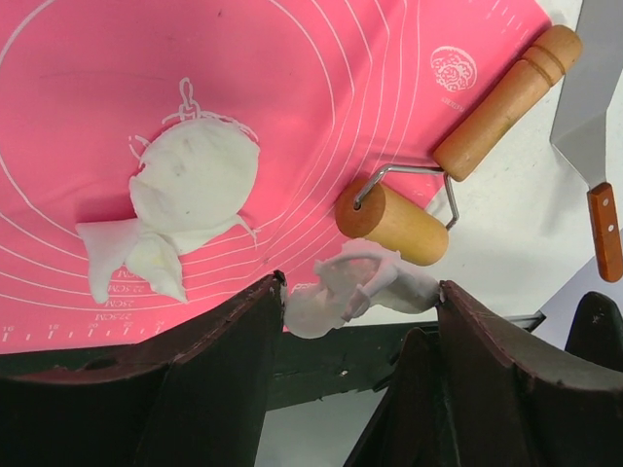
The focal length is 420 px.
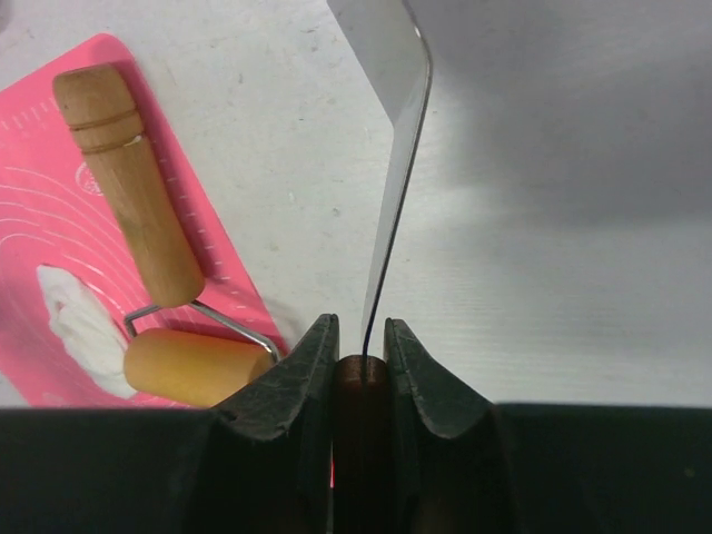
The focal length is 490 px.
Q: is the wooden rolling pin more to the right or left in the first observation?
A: Right
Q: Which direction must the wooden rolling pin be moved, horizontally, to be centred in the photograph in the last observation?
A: Right
